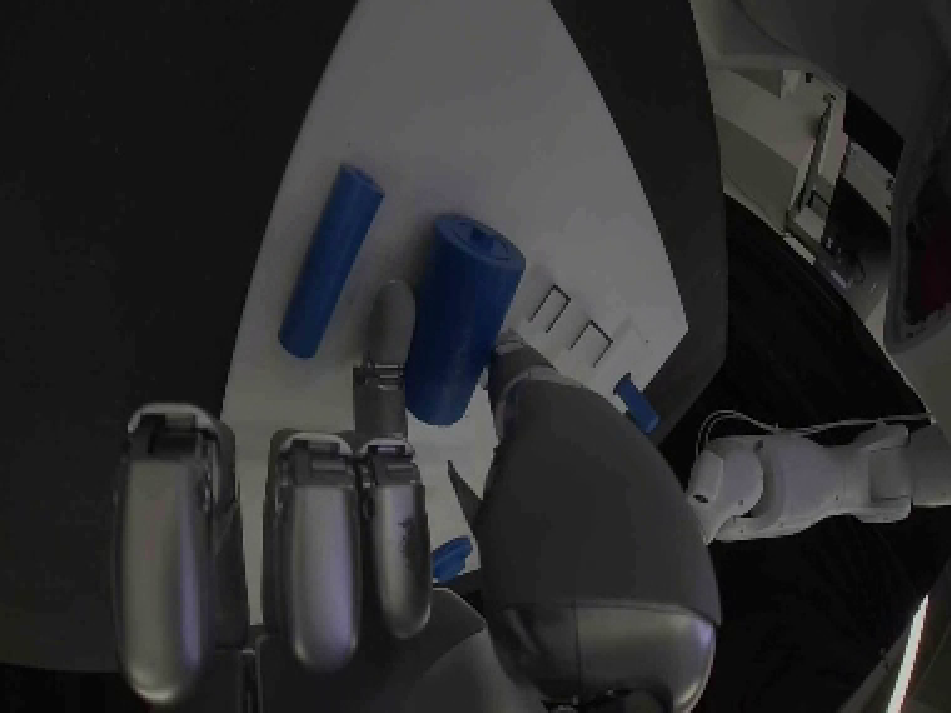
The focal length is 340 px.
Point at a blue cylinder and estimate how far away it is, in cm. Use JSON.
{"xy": [471, 276], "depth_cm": 10.1}
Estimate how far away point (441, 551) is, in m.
0.322
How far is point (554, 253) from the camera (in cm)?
15.0
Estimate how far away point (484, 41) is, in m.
0.083
